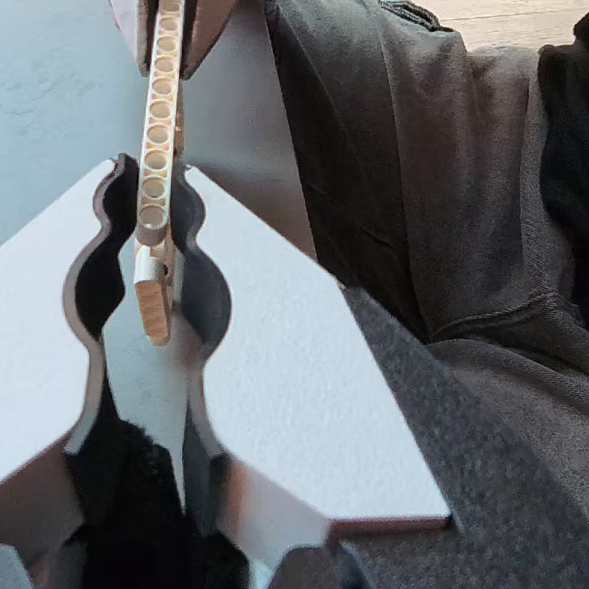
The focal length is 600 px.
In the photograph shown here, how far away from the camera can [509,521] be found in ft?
0.241

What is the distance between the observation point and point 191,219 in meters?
0.118

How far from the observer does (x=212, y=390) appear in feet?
0.262

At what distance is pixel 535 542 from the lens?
2.84 inches

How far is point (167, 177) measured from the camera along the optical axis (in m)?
0.137

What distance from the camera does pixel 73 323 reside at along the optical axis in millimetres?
84

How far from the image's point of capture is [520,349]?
1.330 ft

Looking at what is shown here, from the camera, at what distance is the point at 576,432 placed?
1.149 feet

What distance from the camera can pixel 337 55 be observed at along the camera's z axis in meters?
0.402
